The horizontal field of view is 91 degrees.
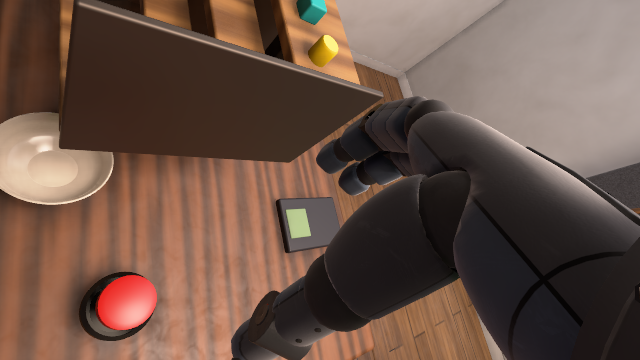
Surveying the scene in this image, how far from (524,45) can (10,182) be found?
2.902 meters

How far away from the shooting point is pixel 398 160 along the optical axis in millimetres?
147

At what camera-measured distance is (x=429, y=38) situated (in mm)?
2691

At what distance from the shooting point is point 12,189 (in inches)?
17.81

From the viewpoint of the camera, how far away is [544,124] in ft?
7.352

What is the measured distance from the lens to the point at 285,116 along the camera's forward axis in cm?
41.2

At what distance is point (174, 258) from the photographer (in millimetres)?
580

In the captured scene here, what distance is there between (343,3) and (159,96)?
2141 mm

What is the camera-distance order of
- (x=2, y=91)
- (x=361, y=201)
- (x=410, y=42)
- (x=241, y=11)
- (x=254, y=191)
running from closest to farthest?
(x=241, y=11), (x=2, y=91), (x=254, y=191), (x=361, y=201), (x=410, y=42)

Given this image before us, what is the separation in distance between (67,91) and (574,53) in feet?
9.119

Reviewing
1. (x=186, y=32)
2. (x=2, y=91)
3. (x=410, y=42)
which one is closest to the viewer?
(x=186, y=32)

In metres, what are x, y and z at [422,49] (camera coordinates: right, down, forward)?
(0.917, -1.167, 2.819)

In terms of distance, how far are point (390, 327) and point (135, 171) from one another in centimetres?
176.9

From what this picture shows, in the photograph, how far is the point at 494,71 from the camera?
249.4 cm

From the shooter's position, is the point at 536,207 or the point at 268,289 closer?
the point at 536,207

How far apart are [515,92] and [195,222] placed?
257.0 cm

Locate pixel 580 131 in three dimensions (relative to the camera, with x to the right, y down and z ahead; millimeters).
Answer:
(1727, -322, 2091)

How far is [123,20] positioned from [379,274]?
25.5 centimetres

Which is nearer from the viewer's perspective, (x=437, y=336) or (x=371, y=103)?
(x=371, y=103)

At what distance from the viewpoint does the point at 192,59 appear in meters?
0.277

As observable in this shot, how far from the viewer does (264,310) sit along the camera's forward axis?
0.106m

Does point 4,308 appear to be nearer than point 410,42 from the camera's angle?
Yes

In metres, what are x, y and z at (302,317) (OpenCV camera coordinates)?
(-0.005, 0.040, 0.092)
